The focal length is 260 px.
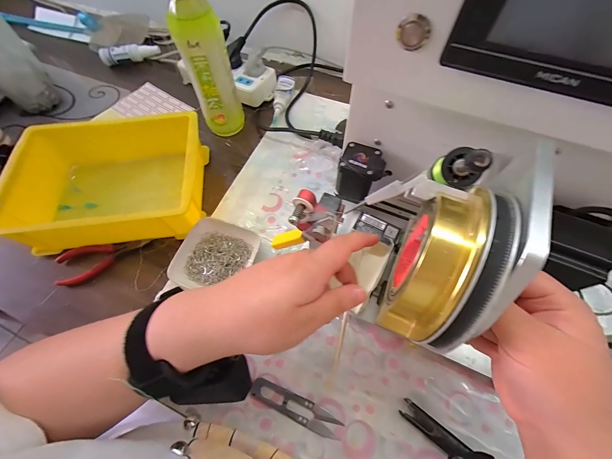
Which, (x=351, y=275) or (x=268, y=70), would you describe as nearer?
(x=351, y=275)

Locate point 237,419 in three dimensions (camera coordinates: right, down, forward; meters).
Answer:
(-0.072, 0.199, 0.277)

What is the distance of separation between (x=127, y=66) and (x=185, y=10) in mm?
388

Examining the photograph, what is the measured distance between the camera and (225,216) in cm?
39.4

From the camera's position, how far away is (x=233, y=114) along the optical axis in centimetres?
43.4

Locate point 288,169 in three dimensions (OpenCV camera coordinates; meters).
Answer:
(-0.028, -0.099, 0.432)

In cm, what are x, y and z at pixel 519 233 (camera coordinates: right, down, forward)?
(11.6, 0.2, 14.3)

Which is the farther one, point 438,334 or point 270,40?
point 270,40

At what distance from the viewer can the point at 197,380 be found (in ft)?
0.691

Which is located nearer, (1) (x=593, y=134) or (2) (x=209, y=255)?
(1) (x=593, y=134)

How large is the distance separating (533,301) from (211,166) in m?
0.433

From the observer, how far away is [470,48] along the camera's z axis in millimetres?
165

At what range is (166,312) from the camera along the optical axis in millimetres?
194

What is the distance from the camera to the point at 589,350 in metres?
0.150

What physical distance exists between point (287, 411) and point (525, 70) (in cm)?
35.0

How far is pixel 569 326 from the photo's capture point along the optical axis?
15.7 cm

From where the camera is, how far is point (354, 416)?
0.281 m

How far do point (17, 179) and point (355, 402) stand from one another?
1.666 feet

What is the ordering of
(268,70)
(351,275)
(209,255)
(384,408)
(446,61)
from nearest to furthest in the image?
1. (446,61)
2. (351,275)
3. (384,408)
4. (209,255)
5. (268,70)

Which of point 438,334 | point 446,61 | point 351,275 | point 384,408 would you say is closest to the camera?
point 438,334

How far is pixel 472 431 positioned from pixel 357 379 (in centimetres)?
12.4

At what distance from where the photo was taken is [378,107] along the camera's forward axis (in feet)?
0.888

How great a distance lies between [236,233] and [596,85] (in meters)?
0.352
